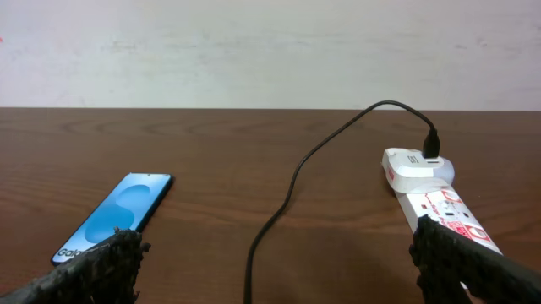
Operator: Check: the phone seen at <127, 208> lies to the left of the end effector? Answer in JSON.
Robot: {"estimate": true}
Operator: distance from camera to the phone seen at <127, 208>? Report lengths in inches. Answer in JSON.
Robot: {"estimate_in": 13.6}
